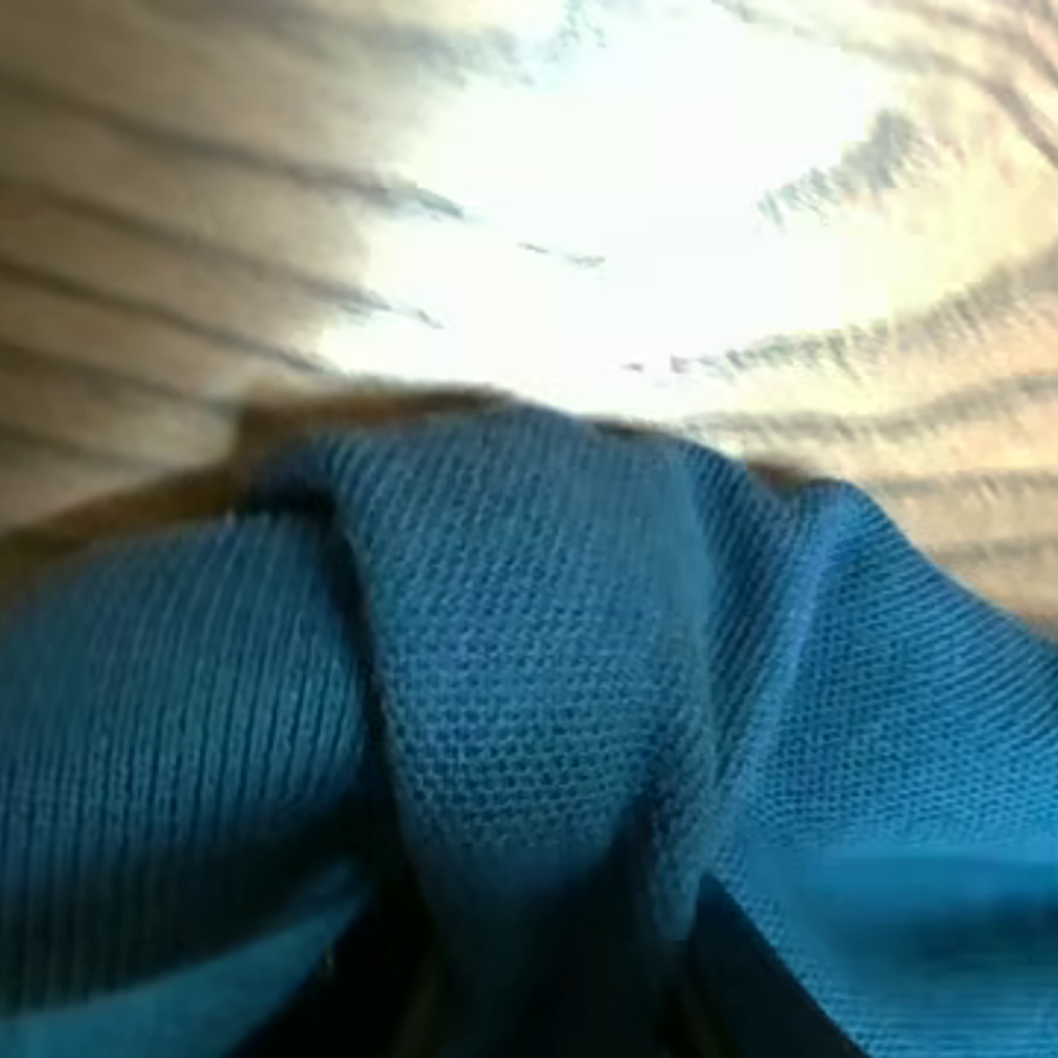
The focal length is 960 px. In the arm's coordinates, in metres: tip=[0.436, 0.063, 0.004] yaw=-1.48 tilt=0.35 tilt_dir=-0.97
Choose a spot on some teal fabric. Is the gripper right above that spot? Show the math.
Teal fabric: at (562, 680)
Going straight down, the gripper lands at: (553, 869)
Error right in the picture ~ -0.003 m
Error up in the picture ~ 0.025 m
Picture right, in the arm's axes = (cos(yaw), sin(yaw)) = (cos(-1.48), sin(-1.48)) = (0.091, -0.996)
Picture up, in the arm's axes = (-sin(yaw), cos(yaw)) = (0.996, 0.091)
Move = error right * picture right + error up * picture up = -0.003 * (0.091, -0.996) + 0.025 * (0.996, 0.091) = (0.025, 0.005) m
Goal = tip + move = (0.436, 0.063) + (0.025, 0.005) = (0.461, 0.068) m
Length of the move = sqrt(0.025**2 + 0.005**2) = 0.025 m
Lined up (within 0.02 m)? 0.025 >= 0.02, so no
